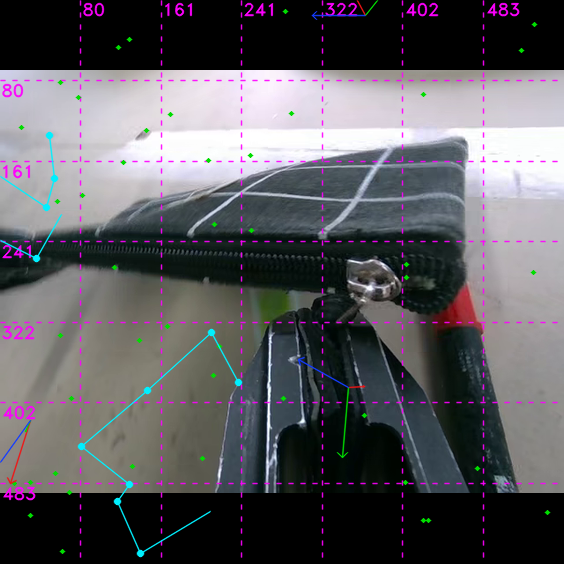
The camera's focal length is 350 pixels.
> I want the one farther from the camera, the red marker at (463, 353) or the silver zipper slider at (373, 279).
The red marker sits farther back.
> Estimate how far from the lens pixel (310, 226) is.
Maybe 3.1 inches.
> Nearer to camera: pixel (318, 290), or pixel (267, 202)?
Pixel (318, 290) is closer to the camera.
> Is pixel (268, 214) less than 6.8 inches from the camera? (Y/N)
Y
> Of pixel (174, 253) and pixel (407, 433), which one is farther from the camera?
It would be pixel (174, 253).
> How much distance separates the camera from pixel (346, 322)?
3.1 inches.
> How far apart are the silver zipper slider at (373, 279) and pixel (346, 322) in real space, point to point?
About 0.6 inches, straight-line.
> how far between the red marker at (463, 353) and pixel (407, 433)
It comes to 3.1 inches.
